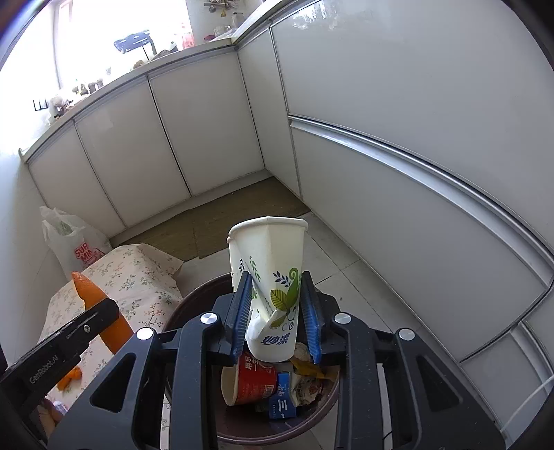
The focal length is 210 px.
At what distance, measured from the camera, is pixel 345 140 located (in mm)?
409

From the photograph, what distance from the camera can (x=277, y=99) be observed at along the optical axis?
23.60 inches

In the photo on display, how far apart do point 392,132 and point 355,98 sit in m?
0.098

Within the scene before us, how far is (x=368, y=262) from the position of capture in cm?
51.7

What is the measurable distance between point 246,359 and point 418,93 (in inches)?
21.06

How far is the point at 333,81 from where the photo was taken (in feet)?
1.126

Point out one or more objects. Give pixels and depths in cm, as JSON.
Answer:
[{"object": "blue packet", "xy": [282, 405], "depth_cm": 30.9}, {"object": "red noodle cup", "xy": [253, 381], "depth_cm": 32.1}, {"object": "bin", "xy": [194, 294], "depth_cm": 30.5}]

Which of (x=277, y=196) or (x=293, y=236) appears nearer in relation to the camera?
(x=293, y=236)

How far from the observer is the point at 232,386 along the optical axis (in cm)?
31.7

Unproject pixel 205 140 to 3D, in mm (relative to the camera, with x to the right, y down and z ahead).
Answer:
(-326, -393, 882)

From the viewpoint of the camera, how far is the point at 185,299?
297 mm

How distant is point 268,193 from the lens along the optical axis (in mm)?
1042

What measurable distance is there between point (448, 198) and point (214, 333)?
0.317 meters

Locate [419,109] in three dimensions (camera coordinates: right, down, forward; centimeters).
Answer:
(19.6, -16.0, 21.1)

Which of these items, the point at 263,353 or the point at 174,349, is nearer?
the point at 174,349

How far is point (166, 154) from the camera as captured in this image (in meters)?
0.834

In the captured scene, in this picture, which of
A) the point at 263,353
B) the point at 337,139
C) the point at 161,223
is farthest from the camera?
the point at 161,223

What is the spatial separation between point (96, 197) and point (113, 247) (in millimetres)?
321
